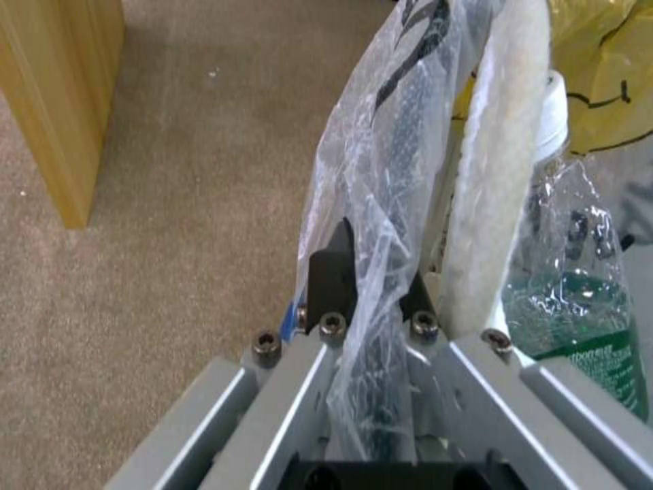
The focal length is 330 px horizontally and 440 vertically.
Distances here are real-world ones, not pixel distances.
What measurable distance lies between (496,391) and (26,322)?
0.495 meters

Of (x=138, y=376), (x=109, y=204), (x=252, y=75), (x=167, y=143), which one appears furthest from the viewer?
(x=252, y=75)

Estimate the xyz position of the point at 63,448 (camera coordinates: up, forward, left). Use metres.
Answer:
(-0.155, 0.337, 0.270)

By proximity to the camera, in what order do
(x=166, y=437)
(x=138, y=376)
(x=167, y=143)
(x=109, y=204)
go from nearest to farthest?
(x=166, y=437), (x=138, y=376), (x=109, y=204), (x=167, y=143)

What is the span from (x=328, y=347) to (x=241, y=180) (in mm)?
483

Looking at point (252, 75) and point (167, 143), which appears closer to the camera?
point (167, 143)

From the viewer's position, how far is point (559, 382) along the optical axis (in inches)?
3.10

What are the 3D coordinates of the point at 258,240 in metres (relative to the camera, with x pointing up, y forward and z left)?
(0.008, 0.503, 0.102)

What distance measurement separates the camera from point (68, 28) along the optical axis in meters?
0.399

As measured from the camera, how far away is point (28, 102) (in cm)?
32.8

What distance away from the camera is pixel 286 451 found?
0.070 metres

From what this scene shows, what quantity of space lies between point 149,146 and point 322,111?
32.6cm

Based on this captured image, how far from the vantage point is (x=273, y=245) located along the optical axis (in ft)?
1.661

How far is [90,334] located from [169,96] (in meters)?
0.349

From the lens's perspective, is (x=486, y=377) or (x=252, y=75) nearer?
(x=486, y=377)

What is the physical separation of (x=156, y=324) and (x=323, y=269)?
14.41 inches

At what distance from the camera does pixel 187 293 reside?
1.445 feet

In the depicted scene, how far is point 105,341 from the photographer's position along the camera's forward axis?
0.391 m

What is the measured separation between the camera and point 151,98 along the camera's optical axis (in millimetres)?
583

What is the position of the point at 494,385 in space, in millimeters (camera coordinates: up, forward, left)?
(-25, 79, -41)

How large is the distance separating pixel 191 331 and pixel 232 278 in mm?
78

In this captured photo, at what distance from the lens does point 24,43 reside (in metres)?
0.312

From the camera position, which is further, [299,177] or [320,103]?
[320,103]
